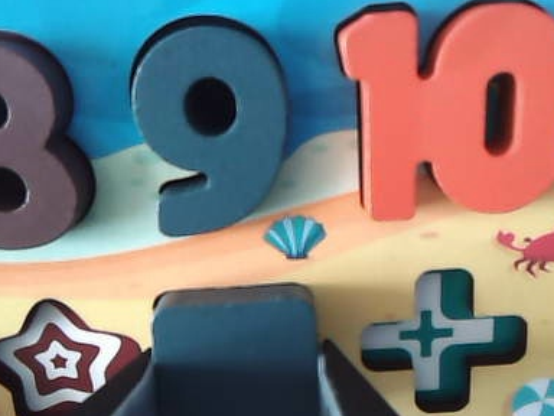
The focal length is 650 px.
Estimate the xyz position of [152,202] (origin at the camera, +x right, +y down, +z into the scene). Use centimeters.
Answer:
(-2.7, -0.1, 14.1)

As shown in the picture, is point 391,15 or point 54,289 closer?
point 391,15

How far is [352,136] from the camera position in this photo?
5.39 inches

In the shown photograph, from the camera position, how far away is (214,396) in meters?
0.119

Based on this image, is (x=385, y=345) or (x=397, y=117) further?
(x=385, y=345)

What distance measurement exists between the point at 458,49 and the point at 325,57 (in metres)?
0.025

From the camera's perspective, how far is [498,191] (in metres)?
0.132

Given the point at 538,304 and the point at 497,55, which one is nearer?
the point at 497,55

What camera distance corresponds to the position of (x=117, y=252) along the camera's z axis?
14.5 cm

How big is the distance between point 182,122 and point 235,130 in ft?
0.034

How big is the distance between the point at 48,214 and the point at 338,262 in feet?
0.203

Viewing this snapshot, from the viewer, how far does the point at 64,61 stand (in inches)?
5.18

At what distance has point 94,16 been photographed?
12.9 cm

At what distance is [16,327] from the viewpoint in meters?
0.150

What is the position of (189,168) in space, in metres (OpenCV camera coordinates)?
(-0.017, -0.008, 0.130)

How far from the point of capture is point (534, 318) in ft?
0.490

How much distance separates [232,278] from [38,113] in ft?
0.173

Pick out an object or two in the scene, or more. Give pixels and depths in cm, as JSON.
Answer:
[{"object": "navy cube", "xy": [237, 369], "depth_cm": 11.8}]
